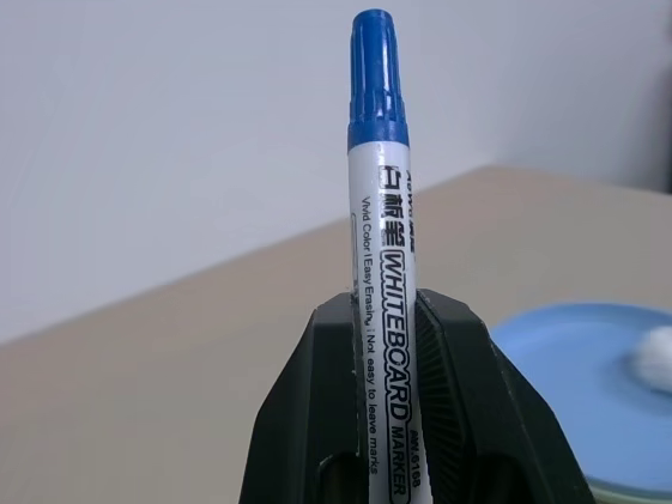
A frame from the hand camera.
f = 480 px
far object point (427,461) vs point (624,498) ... Point (624,498).
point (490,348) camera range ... 7 cm.
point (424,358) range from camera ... 8 cm.
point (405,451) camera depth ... 8 cm.
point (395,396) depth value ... 8 cm.
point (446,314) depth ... 8 cm.
